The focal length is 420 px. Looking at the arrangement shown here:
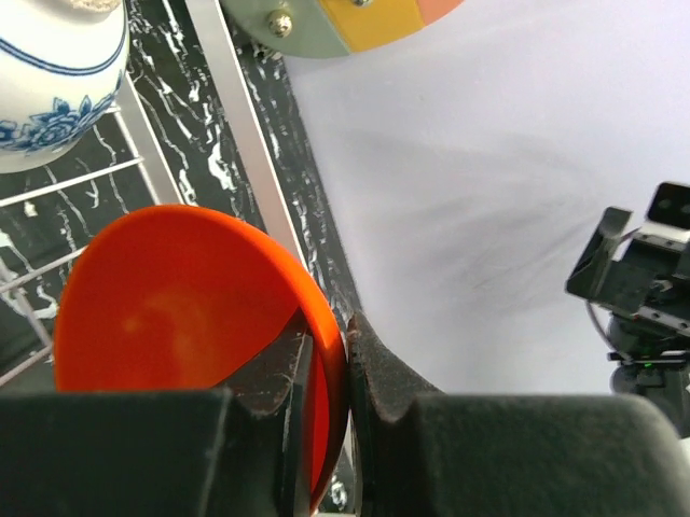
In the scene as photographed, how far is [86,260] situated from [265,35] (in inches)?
13.23

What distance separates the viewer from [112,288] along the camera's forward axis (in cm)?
15.1

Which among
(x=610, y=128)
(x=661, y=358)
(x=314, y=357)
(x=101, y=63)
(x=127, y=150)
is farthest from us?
(x=610, y=128)

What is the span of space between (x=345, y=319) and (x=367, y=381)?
1.712ft

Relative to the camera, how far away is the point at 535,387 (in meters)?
0.73

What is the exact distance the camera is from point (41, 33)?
117 mm

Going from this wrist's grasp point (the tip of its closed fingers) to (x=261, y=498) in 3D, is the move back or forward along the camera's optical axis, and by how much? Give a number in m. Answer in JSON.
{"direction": "back", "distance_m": 0.093}

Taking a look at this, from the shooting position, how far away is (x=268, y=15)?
37.6cm

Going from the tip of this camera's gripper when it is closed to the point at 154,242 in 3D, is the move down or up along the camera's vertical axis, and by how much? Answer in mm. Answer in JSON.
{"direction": "up", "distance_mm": 25}

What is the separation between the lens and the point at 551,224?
61.2 centimetres

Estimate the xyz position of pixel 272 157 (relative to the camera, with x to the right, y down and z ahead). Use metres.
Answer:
(-0.070, -0.111, 0.453)

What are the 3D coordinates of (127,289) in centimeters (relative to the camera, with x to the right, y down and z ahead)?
(-7.7, 1.0, 15.4)

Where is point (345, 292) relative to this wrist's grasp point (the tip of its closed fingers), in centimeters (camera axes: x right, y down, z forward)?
(1.4, 2.6, 47.0)

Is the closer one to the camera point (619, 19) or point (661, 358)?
point (661, 358)

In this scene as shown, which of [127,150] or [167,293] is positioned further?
[127,150]

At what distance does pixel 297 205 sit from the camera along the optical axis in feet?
1.64

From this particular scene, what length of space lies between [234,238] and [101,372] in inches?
3.03

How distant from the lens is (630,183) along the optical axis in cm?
56.4

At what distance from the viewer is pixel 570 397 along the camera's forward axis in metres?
0.03

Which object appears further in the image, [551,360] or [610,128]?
[551,360]

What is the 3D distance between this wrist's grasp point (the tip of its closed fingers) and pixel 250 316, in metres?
0.03

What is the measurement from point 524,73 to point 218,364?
547 mm

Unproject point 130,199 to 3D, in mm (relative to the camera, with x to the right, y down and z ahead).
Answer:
(-127, -38, 259)

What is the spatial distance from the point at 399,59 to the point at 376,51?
0.03 m

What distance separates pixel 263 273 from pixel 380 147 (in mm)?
509

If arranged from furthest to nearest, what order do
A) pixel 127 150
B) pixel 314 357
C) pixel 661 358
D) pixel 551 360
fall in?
pixel 551 360
pixel 661 358
pixel 127 150
pixel 314 357

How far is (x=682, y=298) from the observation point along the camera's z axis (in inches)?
14.67
